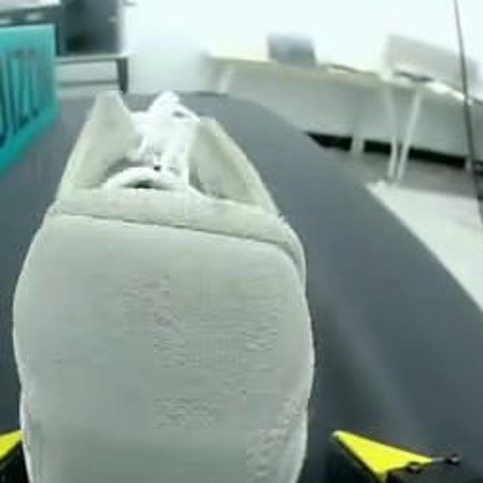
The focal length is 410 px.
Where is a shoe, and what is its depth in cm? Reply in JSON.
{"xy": [162, 322], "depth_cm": 5.7}
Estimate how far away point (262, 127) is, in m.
0.580
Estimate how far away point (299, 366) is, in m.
0.059
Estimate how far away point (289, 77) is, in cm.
273.0
